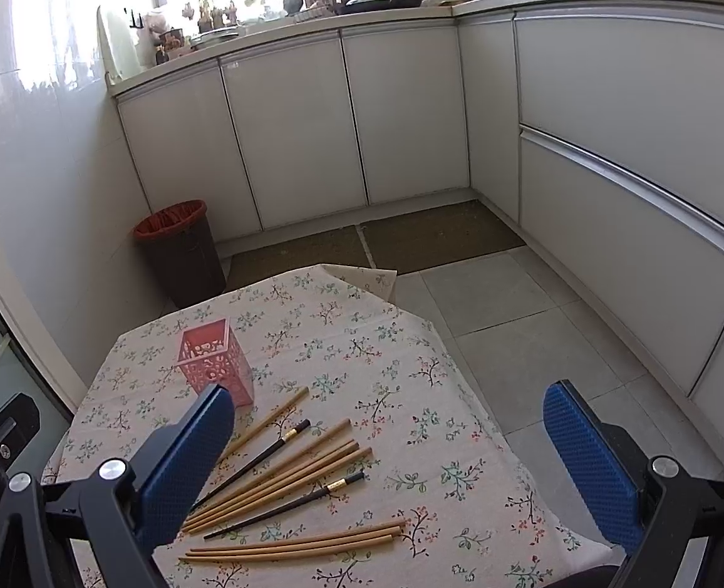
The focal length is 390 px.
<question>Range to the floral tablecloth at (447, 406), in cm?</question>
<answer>44.5</answer>
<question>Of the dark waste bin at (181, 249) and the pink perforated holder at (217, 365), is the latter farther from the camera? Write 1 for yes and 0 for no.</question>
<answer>0</answer>
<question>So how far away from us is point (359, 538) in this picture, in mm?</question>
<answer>329</answer>
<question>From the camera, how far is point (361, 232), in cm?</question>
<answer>142.5</answer>
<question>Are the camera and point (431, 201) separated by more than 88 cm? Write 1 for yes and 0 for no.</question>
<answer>1</answer>
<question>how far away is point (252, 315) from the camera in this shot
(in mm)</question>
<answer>659</answer>
